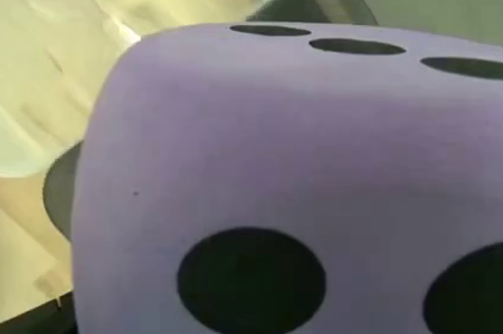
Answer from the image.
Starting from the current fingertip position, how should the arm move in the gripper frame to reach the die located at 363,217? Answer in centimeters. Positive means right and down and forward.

[0.1, -3.6, -5.0]

